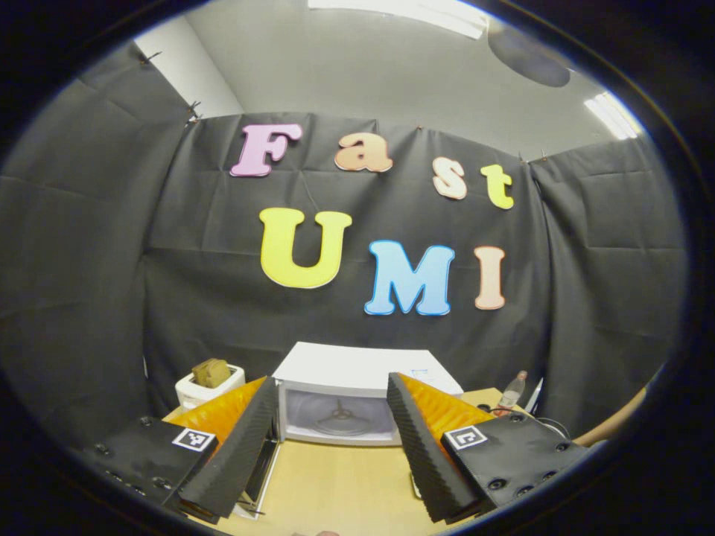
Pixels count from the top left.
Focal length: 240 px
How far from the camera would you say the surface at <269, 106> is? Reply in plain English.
From the viewpoint of this photo, the surface at <269, 106> is 211 cm away.
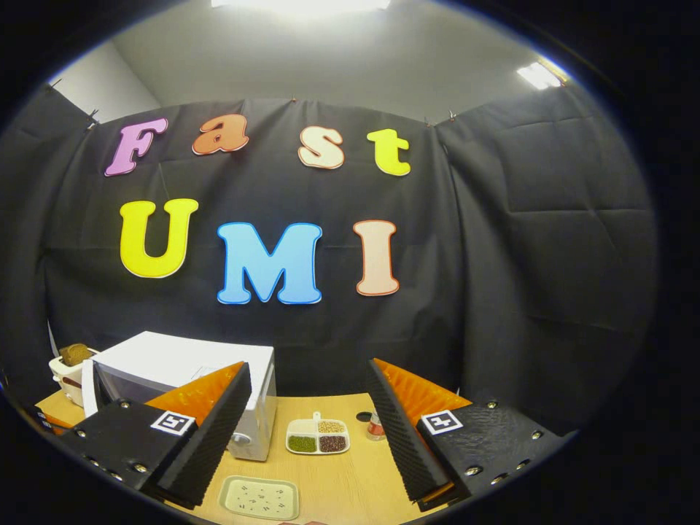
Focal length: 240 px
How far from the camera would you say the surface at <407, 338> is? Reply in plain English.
From the viewpoint of this photo, the surface at <407, 338> is 85 cm away.
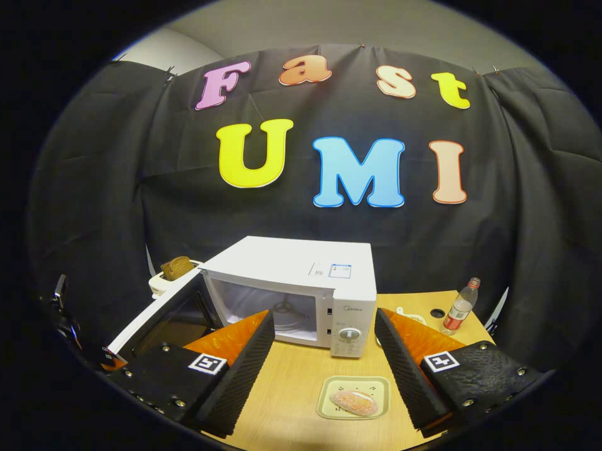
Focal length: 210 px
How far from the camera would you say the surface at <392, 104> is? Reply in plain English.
From the viewpoint of this photo, the surface at <392, 104> is 61 cm away.
